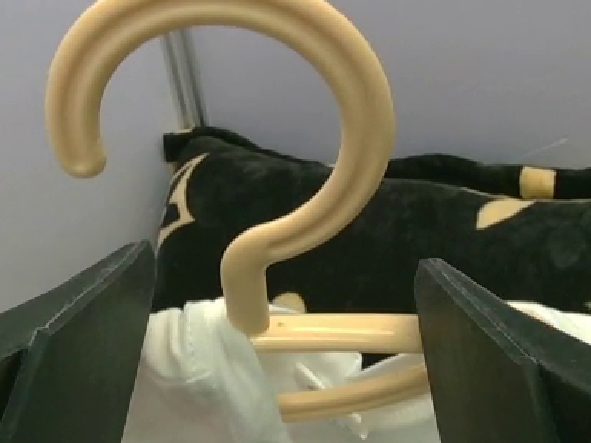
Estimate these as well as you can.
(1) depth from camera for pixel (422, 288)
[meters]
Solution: Somewhere near 0.139 meters.
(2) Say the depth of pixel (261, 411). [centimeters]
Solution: I'd estimate 14.8 centimeters.
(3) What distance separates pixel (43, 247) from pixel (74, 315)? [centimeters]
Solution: Roughly 61.3 centimeters.
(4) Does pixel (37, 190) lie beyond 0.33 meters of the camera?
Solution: yes
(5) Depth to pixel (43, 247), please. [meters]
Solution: It's roughly 0.659 meters from the lens.
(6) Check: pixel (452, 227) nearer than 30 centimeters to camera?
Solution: no
